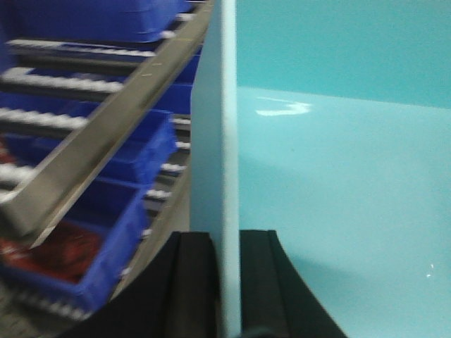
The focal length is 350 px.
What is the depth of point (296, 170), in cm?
24.1
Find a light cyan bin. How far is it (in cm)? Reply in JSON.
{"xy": [343, 121], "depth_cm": 24.3}
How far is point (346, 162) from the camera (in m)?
0.235
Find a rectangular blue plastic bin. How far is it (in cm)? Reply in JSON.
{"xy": [130, 20], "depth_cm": 71.0}
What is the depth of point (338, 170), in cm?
23.5
